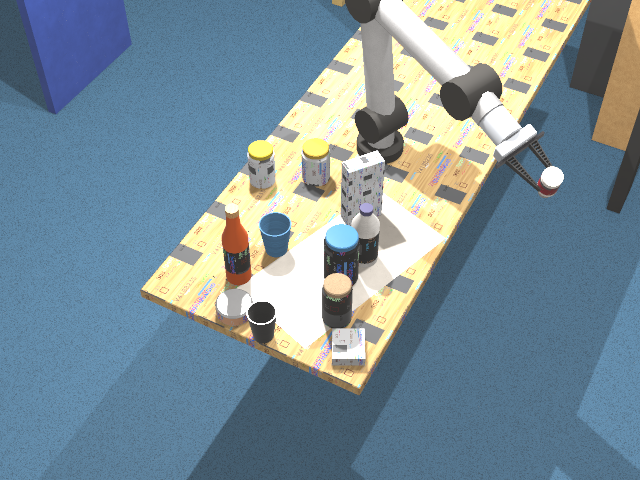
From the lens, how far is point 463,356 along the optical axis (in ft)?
9.728

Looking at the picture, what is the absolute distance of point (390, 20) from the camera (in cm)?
213.1

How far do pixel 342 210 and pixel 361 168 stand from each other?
0.532 feet

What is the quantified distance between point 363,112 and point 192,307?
0.659m

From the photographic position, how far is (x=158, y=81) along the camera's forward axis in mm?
3856

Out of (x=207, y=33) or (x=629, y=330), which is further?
(x=207, y=33)

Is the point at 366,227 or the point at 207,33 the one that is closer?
the point at 366,227

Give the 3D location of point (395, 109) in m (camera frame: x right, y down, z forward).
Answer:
(0.191, -0.330, 2.381)

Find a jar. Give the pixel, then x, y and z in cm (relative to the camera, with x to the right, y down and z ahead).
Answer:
(261,164), at (-14.5, -18.7, 232.9)

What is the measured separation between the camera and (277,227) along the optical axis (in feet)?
7.395

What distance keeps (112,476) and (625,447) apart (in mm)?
1491

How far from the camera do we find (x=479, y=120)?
2060 millimetres

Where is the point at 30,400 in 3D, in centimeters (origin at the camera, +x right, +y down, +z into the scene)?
(-88.1, 48.8, 286.5)

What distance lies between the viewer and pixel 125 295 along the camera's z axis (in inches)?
123.18

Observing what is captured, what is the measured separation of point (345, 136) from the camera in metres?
2.529

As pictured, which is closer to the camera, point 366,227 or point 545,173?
point 545,173

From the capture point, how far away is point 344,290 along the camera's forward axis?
6.637ft

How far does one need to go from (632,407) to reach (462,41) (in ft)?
3.981
